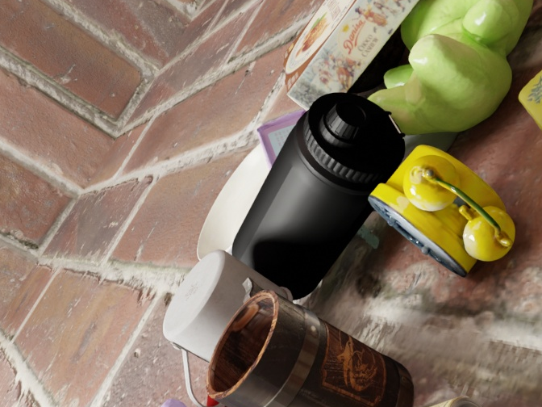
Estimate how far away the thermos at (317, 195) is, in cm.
58.9
